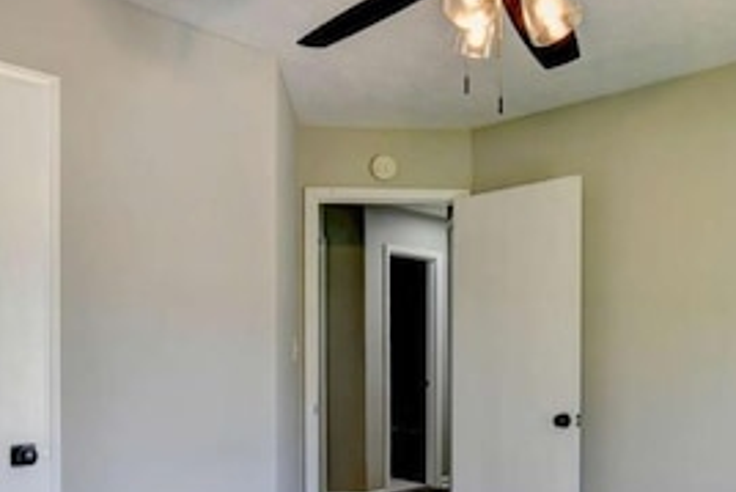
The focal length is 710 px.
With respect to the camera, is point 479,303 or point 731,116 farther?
point 479,303

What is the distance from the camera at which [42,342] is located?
85.4 inches

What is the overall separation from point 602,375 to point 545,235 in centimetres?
71

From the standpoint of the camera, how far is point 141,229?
8.10 ft

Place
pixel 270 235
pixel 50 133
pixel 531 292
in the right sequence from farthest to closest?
pixel 531 292, pixel 270 235, pixel 50 133

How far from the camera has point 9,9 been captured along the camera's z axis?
229 centimetres

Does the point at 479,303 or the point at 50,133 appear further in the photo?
the point at 479,303

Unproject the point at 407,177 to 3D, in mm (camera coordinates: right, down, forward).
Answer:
(218, -319, 3820)

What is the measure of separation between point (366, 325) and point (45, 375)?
3.46 meters

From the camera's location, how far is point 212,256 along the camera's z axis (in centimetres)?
264

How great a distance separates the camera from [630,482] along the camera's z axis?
302 centimetres

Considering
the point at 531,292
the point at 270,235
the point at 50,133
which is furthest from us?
the point at 531,292

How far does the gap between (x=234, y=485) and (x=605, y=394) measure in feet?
5.65

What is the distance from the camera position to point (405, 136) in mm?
3847

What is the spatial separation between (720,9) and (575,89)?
0.82 metres

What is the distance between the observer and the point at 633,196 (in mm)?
3225

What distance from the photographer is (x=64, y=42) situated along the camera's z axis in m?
2.39

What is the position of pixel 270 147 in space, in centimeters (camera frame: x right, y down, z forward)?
(-37, -35, 286)

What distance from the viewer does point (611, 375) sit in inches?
125

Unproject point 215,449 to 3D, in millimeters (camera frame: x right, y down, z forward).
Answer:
(-561, 768, 2554)

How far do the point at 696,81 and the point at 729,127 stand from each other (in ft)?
0.85

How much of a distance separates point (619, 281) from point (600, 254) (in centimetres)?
16

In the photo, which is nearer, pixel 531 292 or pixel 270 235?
pixel 270 235
